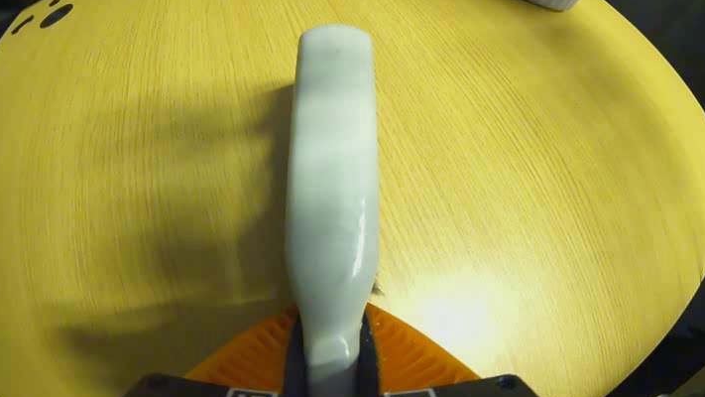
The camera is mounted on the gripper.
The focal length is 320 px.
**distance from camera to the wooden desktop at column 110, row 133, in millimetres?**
about 161 mm

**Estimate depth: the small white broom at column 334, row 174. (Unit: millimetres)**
about 113 mm

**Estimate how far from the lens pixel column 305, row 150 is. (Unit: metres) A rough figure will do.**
about 0.12 m

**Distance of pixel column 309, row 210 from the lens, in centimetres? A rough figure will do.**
about 11 cm

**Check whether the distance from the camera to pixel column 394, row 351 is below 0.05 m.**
no

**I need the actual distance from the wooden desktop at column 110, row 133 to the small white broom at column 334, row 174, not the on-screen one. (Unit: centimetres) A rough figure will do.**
about 16 cm

